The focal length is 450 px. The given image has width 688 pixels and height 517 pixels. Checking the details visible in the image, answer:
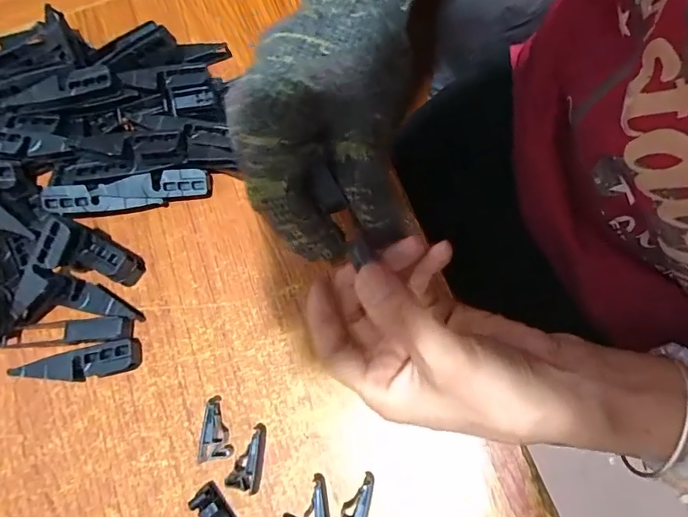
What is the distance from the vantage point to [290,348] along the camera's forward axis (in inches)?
10.05

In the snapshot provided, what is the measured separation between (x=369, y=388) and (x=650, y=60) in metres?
0.188

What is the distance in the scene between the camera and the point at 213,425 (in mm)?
241

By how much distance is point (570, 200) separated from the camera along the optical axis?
29.0cm

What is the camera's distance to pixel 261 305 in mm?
264

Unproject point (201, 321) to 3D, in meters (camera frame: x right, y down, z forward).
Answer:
(-0.082, 0.036, 0.266)

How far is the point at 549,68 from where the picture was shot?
0.959 ft

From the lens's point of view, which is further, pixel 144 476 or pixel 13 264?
pixel 13 264

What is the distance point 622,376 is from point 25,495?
0.989 feet

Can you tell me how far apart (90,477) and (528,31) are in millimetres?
562

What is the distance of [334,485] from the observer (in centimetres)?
23.2

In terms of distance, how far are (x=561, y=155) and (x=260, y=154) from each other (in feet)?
0.676

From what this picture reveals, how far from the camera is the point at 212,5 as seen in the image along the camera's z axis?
1.097ft

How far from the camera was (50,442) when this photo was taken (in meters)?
0.254

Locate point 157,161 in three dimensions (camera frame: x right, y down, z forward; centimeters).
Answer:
(-11.0, -5.7, 26.9)

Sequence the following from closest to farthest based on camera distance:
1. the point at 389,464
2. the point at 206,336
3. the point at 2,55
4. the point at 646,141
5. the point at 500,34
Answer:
the point at 646,141
the point at 389,464
the point at 206,336
the point at 2,55
the point at 500,34

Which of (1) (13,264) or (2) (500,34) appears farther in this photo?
(2) (500,34)

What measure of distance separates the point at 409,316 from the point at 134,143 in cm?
19.2

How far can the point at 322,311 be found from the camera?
0.718 ft

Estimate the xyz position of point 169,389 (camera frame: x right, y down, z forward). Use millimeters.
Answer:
(-95, 72, 256)

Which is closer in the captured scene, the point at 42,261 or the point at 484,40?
the point at 42,261

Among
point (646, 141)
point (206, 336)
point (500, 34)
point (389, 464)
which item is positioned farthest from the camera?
point (500, 34)

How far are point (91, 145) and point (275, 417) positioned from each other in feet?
0.605
